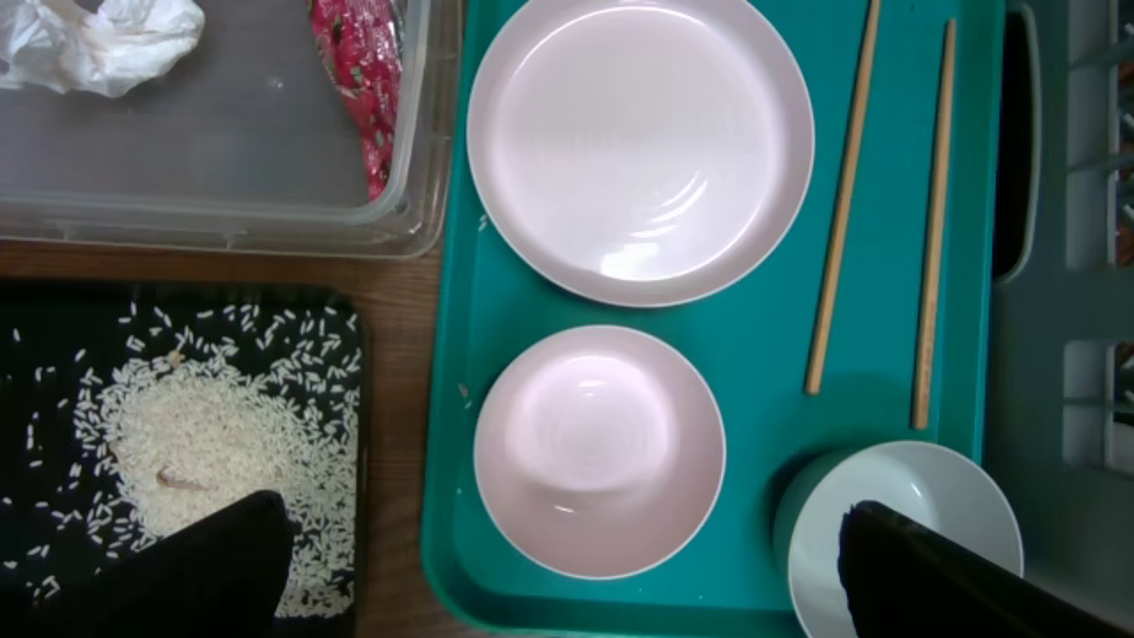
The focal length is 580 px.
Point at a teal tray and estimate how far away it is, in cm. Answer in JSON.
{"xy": [714, 594], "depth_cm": 32.0}
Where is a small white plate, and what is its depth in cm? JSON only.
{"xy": [644, 124], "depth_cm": 32.2}
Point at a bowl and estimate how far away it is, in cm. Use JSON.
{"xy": [911, 475], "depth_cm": 31.5}
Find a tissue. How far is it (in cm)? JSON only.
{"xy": [73, 50], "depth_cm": 26.6}
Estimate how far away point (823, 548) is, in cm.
31.9
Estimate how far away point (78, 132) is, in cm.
30.9
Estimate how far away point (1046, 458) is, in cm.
29.4
